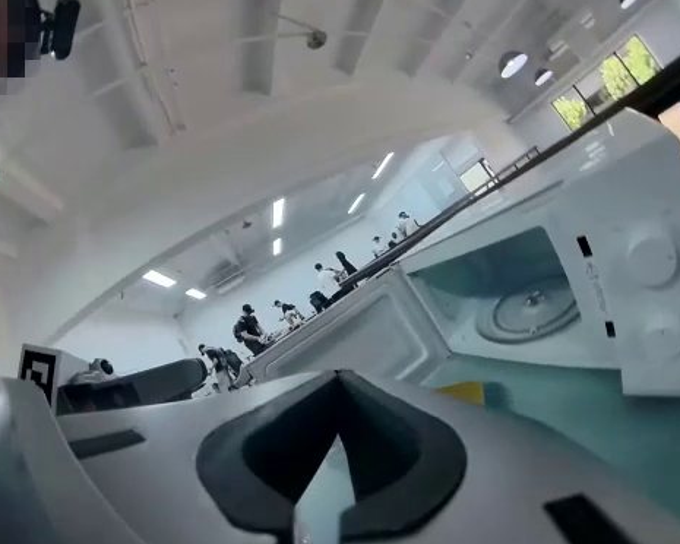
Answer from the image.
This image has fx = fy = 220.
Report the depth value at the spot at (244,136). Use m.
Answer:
2.22 m, roughly.
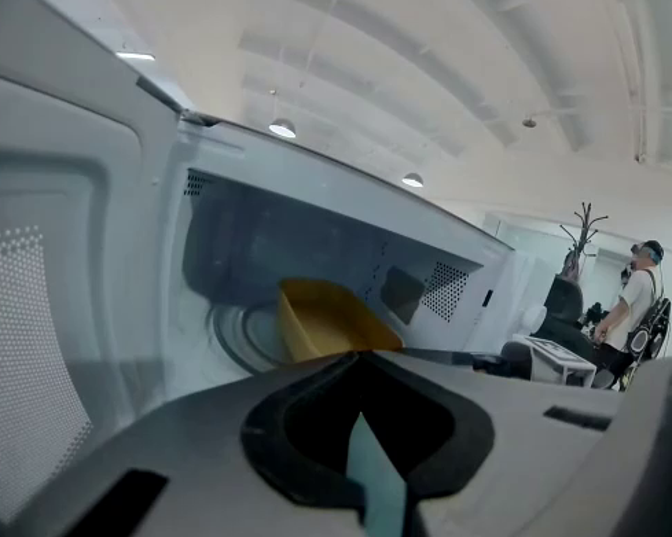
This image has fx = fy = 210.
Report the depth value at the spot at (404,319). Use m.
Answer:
0.31 m, roughly.
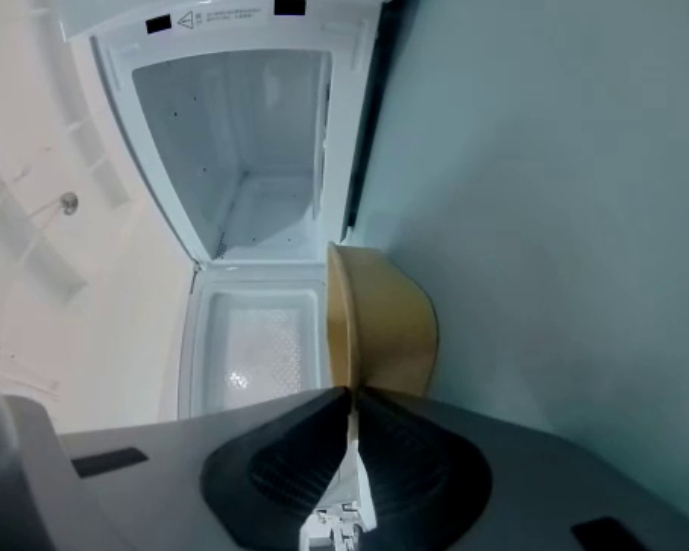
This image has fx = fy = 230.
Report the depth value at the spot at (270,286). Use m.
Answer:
0.35 m, roughly.
